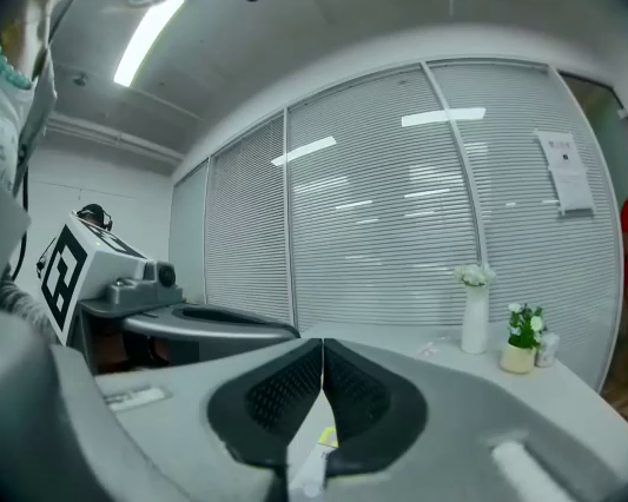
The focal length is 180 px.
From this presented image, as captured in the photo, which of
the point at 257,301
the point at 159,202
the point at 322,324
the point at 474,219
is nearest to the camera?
the point at 474,219

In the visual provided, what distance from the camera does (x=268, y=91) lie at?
140.3cm

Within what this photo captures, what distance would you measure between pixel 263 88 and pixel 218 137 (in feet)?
2.449

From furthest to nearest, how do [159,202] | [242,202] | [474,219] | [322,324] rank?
[159,202], [242,202], [322,324], [474,219]

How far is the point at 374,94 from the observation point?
937 millimetres

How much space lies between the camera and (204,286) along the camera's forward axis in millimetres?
1650

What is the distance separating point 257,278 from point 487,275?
1332 millimetres

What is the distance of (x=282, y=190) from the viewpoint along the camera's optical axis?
1.240 metres

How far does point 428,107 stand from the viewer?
77.7cm

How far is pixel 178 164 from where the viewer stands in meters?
2.270

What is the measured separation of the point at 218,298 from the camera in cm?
155.0

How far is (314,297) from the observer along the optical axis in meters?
1.094

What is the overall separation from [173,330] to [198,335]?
15 mm

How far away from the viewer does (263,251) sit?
1.294 meters

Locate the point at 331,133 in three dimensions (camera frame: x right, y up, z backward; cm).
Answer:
(11.5, 80.3, -107.6)

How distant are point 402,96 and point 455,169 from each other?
614 mm

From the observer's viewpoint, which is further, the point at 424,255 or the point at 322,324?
the point at 322,324

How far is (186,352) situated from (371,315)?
3.202 ft

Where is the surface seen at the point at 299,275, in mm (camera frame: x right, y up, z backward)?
(-92, -157, -1149)

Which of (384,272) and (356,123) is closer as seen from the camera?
(384,272)

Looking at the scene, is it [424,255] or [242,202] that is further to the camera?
[242,202]

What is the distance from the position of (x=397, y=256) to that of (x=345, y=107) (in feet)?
3.529

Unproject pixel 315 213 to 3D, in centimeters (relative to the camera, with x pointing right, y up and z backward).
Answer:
(0.7, 23.6, -111.3)
